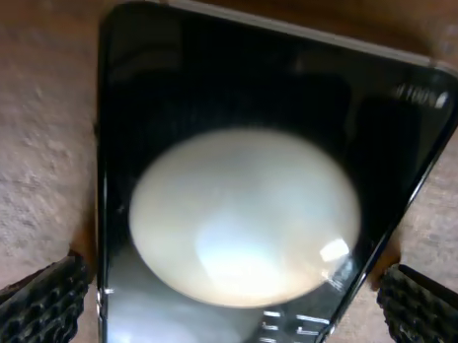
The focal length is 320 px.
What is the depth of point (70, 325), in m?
0.088
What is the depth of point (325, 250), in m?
0.084
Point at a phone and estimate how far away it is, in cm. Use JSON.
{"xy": [210, 67], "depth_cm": 6.4}
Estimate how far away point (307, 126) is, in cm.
7.0
